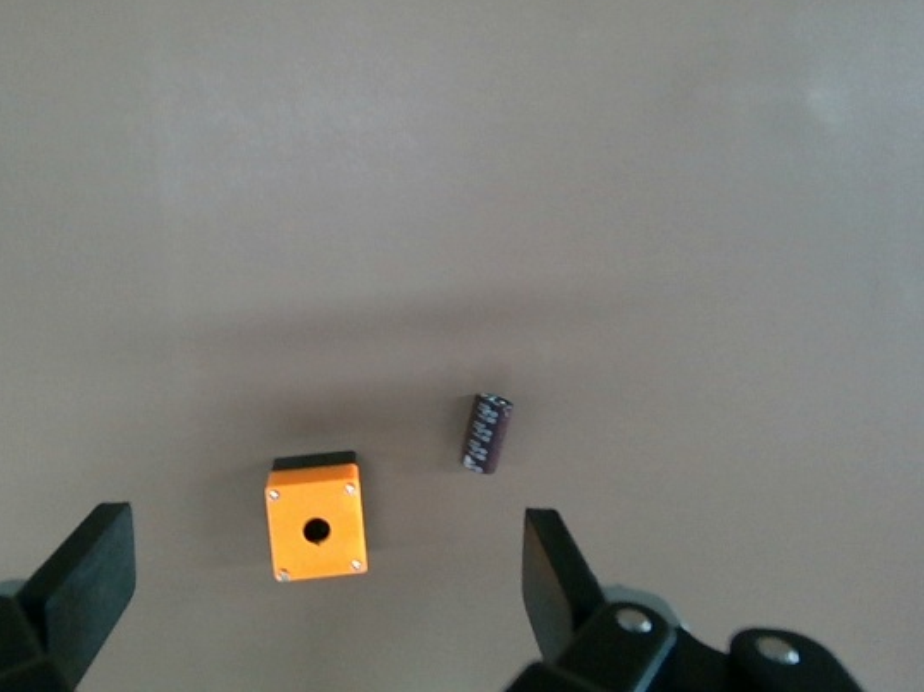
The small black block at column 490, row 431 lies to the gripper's right.
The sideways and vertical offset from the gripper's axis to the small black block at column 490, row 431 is 108mm to the right and 110mm down.
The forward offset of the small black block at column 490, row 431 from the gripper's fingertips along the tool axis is 381mm.
